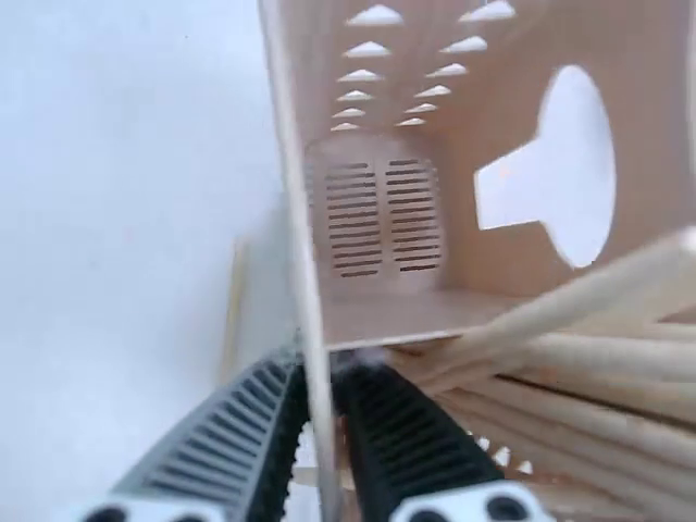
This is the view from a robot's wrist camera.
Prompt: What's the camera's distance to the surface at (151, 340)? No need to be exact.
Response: About 25 centimeters.

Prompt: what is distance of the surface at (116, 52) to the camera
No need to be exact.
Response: About 25 centimeters.

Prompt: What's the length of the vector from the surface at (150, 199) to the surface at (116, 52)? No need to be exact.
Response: Somewhere around 7 centimeters.

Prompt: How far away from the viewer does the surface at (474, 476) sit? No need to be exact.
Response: Looks like 9 centimeters.

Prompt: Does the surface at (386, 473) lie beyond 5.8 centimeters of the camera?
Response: yes

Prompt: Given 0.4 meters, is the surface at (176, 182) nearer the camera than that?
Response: yes

